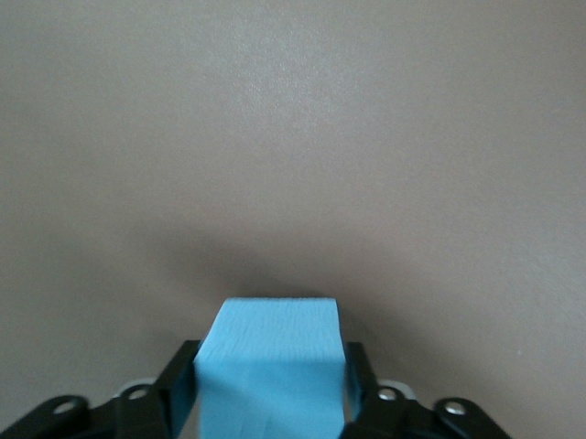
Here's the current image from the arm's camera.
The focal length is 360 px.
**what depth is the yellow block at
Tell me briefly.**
The camera can't see the yellow block from here.

